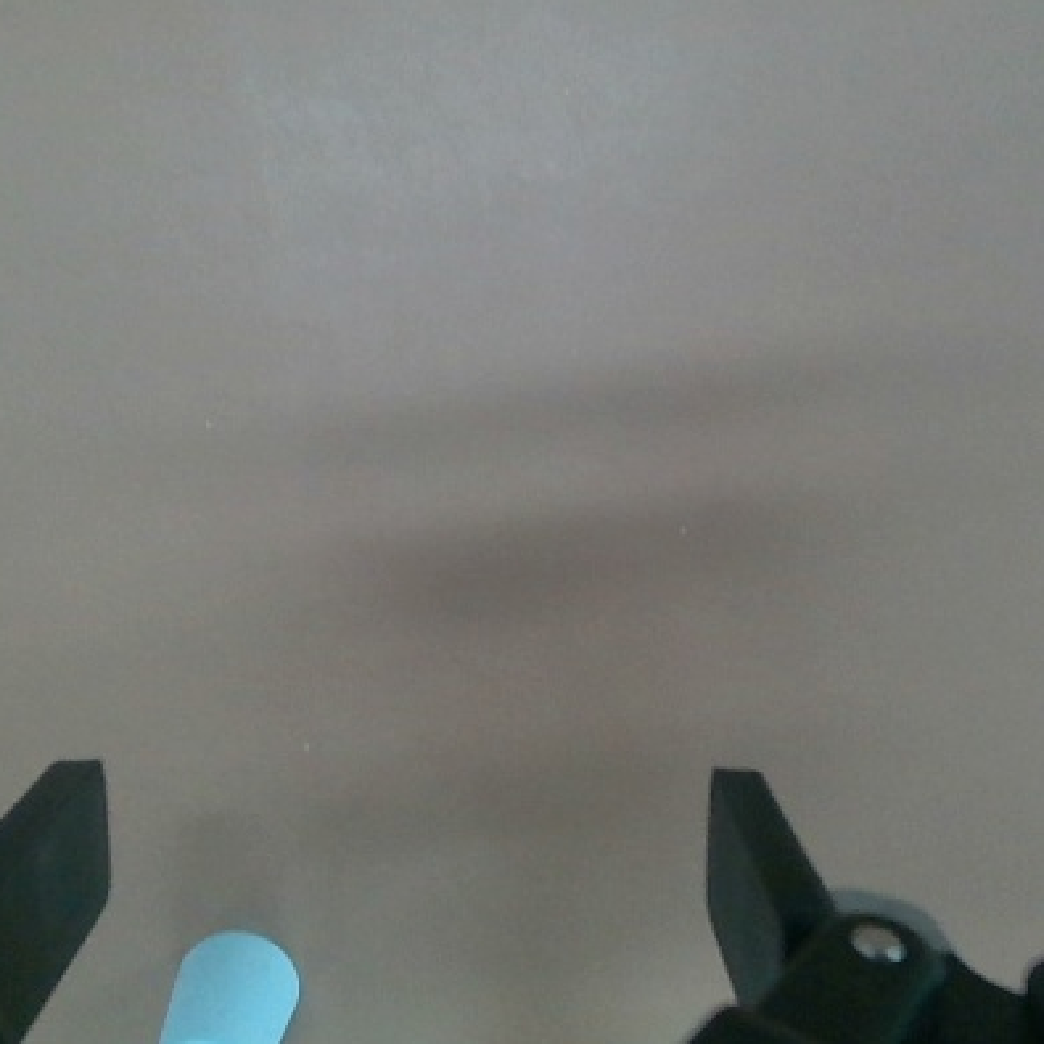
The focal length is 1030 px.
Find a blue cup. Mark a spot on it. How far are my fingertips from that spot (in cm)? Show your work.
Where the fingertips would meet: pixel (417, 788), depth ≈ 16.4 cm
Blue cup: pixel (233, 995), depth ≈ 57.9 cm
Forward = object depth - fingertip depth = 57.9 - 16.4 = 41.5 cm
Right of the fingertips ≈ -13.3 cm
Down from the fingertips ≈ 27.1 cm
Total distance = √(forward² + right² + down²) = √(41.5² + (-13.3)² + 27.1²) = 51.3 cm
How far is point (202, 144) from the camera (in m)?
0.549
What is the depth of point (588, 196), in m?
0.550
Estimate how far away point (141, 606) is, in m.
0.593
